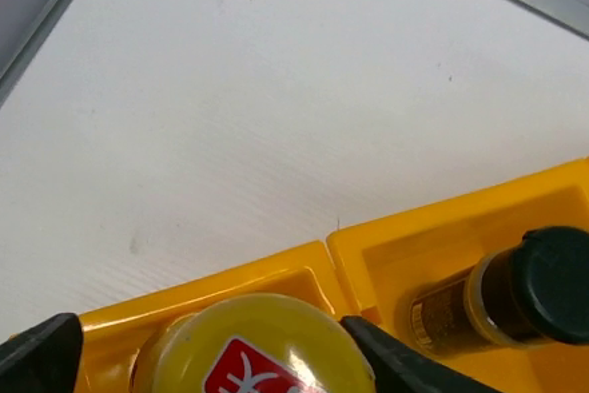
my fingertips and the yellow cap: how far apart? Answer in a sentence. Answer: The straight-line distance between the gripper tips and the yellow cap is 6.5 centimeters.
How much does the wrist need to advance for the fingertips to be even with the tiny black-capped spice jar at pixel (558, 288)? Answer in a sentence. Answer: Depth-wise, along the approach, the tiny black-capped spice jar at pixel (558, 288) lies in front of the fingers by 2.2 centimeters.
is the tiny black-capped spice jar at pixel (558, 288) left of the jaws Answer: No.
